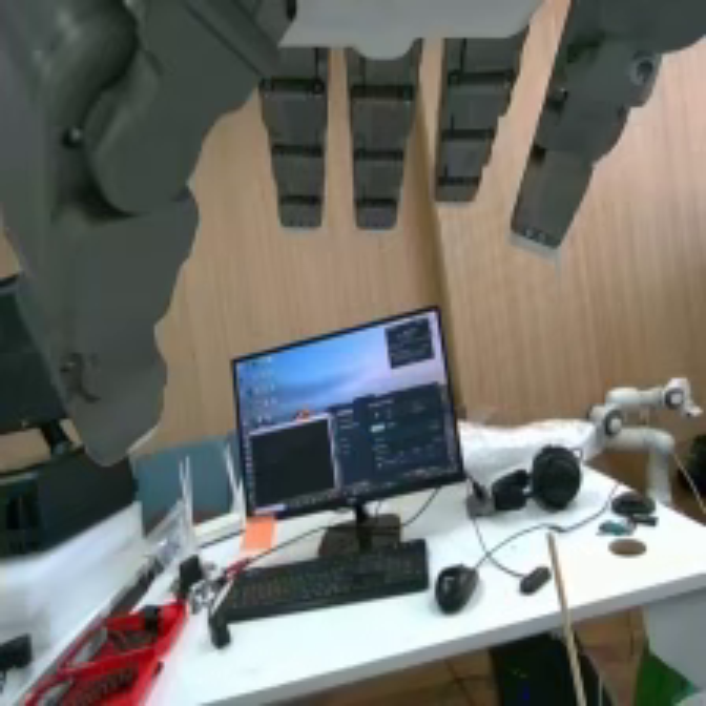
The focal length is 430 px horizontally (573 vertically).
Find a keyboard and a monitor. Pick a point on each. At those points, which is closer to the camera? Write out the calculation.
Keyboard: at (398, 568), depth ≈ 85.7 cm
Monitor: at (354, 417), depth ≈ 104.7 cm
Comparison: 85.7 < 104.7
Closer to the camera: keyboard
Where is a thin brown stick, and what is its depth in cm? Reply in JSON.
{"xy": [575, 663], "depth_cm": 32.0}
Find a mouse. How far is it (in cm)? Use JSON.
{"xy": [455, 587], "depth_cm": 73.2}
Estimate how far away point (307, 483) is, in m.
1.049
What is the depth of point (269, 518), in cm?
105.1
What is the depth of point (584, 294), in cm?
256.3
